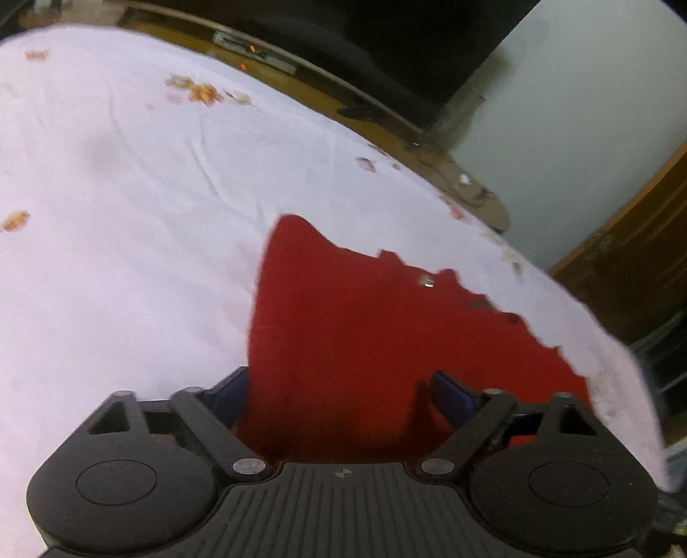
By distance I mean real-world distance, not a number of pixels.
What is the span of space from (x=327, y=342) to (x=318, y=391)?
0.091 ft

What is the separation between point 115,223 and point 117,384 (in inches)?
3.79

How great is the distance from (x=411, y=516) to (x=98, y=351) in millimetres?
139

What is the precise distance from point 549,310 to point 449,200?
266mm

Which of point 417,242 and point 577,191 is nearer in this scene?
point 417,242

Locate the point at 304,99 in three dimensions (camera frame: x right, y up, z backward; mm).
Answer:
(-97, 478, -674)

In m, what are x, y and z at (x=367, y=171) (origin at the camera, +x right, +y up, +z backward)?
(0.028, 0.153, -0.373)

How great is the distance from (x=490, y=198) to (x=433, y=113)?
44.4 cm

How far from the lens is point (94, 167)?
15.6 centimetres

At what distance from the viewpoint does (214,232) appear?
191mm

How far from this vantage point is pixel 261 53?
68.3cm

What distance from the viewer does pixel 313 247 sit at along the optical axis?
0.646 feet

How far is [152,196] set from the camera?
0.17 metres

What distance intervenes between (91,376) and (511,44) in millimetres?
1277

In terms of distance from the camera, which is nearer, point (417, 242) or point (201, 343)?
point (201, 343)

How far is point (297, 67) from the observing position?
72.3 centimetres

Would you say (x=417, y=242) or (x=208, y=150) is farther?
(x=417, y=242)

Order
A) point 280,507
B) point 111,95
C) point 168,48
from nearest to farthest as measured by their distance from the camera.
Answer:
point 280,507, point 111,95, point 168,48

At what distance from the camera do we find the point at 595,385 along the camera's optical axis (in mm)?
456

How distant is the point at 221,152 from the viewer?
9.47 inches

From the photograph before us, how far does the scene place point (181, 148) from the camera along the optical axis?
0.706ft

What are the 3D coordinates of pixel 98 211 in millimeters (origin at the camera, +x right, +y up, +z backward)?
(-146, 50, -145)

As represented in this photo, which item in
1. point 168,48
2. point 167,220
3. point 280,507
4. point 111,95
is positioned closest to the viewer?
point 280,507
